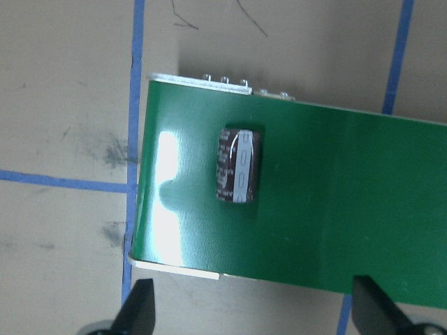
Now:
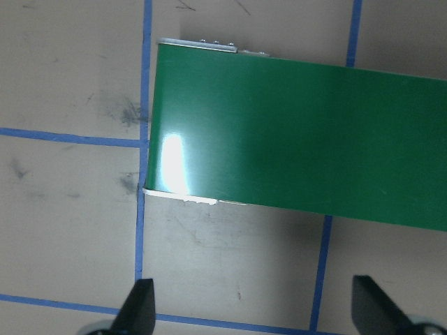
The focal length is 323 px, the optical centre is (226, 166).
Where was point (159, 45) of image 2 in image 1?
[150, 82]
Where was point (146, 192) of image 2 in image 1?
[132, 262]
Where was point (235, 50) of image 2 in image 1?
[249, 91]
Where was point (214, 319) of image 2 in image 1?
out of view
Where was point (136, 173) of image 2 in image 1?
[122, 223]
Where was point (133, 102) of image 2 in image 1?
[118, 140]
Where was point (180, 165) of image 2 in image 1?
[175, 232]
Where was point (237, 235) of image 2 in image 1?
[242, 297]
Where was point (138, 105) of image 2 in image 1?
[125, 143]
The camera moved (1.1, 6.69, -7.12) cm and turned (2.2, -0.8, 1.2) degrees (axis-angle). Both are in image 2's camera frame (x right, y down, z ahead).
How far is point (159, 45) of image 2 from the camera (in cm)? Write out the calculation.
In image 1: (150, 82)
Lens distortion: small
Corrected for the turn = (150, 82) rotated by (-2.2, 0.8, -1.2) degrees = (154, 97)
Disparity in y = 97 − 45 = 52 px
Pixels from centre = 97 − 166 = -69 px
Depth = (focal length × move down − pixels from centre × move ahead) / disparity = (323 × 6.69 − (-69) × (-7.12)) / 52 = (2160.87 − 491.28) / 52 = 1669.59 / 52 = 32.1 cm
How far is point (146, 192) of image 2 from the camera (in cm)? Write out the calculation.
In image 1: (132, 262)
Lens distortion: small
Corrected for the turn = (132, 262) rotated by (-2.2, 0.8, -1.2) degrees = (138, 277)
Disparity in y = 277 − 192 = 85 px
Pixels from centre = 277 − 166 = 111 px
Depth = (focal length × move down − pixels from centre × move ahead) / disparity = (323 × 6.69 − 111 × (-7.12)) / 85 = (2160.87 − (-790.32)) / 85 = 2951.19 / 85 = 34.7 cm
